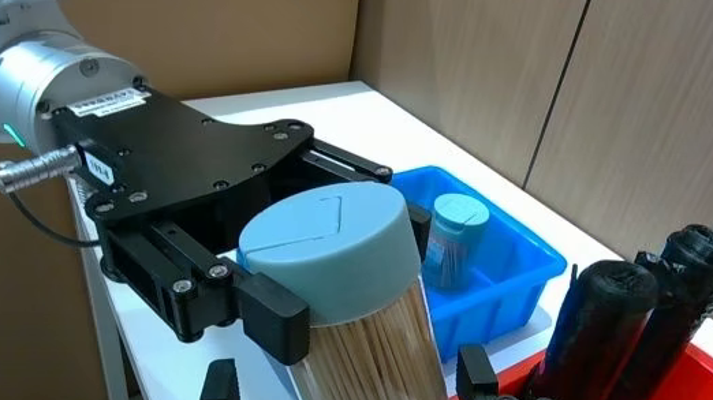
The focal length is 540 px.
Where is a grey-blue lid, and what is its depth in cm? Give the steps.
Pixel: (339, 243)
Edges: (264, 272), (413, 233)
Apparent span = sqrt((413 - 264)**2 + (272 - 233)**2) = 154 px
Actual span ~ 4.2 cm
Distance = focal length * actual span / apparent span = 540 * 4.2 / 154 = 14.7 cm
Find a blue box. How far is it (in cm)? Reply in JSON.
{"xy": [499, 294], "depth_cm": 40.3}
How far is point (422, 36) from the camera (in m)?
0.777
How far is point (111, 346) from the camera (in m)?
0.902
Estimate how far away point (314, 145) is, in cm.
20.6
